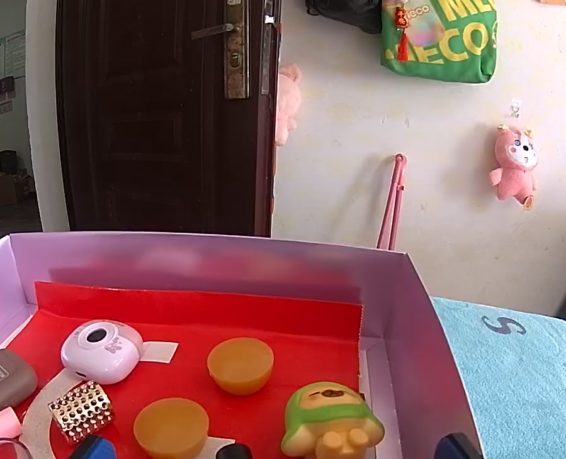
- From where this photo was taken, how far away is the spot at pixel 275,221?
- about 126.6 centimeters
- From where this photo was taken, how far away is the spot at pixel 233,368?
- about 19.8 centimeters
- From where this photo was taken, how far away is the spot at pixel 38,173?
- about 132.0 centimeters
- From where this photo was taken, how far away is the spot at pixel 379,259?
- about 23.9 centimeters
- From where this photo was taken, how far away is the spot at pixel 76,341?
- about 20.3 centimeters
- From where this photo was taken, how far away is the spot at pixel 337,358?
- about 22.7 centimeters
